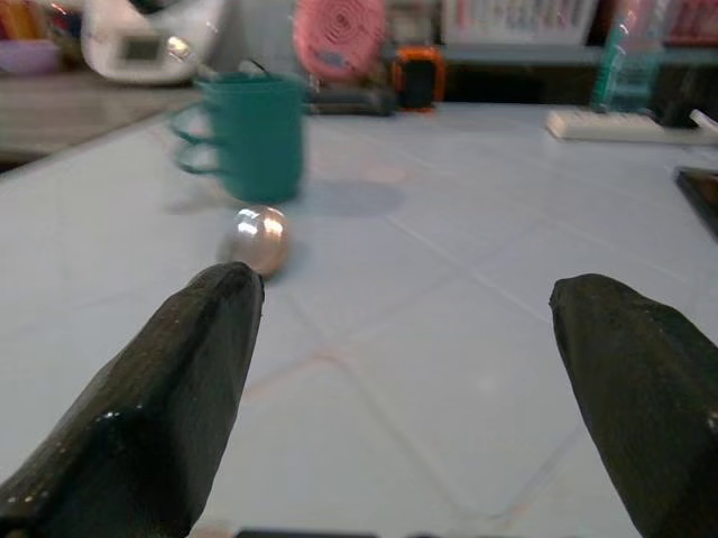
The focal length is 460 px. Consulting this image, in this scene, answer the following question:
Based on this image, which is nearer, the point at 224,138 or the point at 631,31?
the point at 224,138

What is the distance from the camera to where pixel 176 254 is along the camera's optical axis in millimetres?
294

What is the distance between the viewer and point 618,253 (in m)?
0.298

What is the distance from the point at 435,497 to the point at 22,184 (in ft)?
1.484

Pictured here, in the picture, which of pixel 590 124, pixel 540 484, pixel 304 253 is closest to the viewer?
pixel 540 484

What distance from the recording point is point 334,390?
0.193m

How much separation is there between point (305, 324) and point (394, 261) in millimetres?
81

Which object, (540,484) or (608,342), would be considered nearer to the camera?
(608,342)

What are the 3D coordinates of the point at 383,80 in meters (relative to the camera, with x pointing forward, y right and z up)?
(0.691, 0.036, 0.282)

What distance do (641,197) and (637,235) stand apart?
0.275 feet

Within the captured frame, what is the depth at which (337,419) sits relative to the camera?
7.06 inches

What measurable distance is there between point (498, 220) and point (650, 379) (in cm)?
28.6

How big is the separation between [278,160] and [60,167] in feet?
0.874

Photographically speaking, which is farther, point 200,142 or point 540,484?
point 200,142

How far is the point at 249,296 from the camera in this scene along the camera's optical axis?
92 mm

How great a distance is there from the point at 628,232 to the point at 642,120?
294 millimetres

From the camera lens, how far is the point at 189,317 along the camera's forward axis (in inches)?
2.73

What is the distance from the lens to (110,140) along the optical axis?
21.38 inches

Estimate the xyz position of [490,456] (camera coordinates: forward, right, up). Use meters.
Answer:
(0.165, 0.048, -0.070)

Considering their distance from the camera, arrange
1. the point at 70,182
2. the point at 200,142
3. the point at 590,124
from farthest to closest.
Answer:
1. the point at 590,124
2. the point at 70,182
3. the point at 200,142

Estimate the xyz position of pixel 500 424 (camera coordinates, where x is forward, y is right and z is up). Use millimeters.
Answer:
(177, 55, -62)

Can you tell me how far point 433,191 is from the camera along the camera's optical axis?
392mm

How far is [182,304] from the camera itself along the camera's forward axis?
0.242ft
